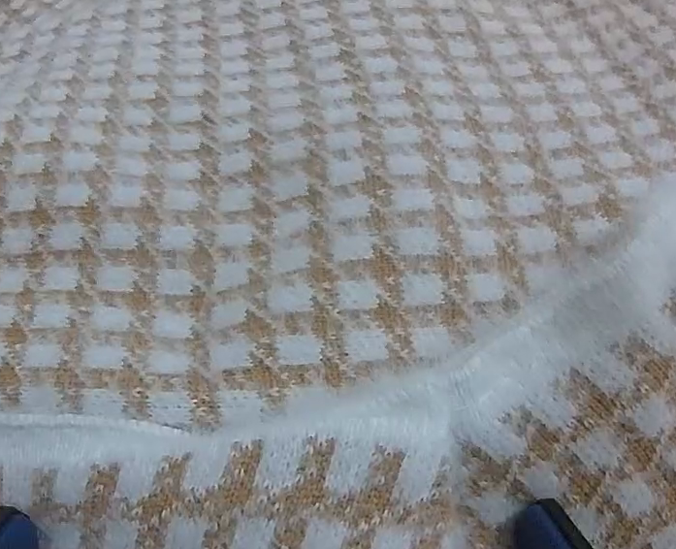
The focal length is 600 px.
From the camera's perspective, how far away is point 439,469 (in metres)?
0.095

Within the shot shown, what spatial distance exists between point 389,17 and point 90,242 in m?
0.109

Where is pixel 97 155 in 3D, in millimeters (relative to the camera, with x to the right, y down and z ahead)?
(-59, -31, 140)

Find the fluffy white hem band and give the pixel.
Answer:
(506,345)

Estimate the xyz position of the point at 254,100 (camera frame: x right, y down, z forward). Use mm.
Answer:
(-21, -45, 149)

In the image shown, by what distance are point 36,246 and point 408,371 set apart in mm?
87

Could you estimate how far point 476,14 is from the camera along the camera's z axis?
0.170 meters

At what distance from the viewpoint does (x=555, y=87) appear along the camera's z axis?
14.7 centimetres

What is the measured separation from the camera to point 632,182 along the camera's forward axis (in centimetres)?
12.5

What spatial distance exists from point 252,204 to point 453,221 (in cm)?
4.3

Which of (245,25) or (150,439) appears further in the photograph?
(245,25)

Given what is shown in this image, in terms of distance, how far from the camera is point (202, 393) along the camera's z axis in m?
0.103

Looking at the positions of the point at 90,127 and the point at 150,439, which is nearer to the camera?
the point at 150,439

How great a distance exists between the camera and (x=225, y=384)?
0.342ft

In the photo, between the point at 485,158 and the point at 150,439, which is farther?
the point at 485,158

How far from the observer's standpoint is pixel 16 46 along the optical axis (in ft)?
0.580

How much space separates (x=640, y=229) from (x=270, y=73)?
3.96 inches

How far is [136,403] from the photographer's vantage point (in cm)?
10.1
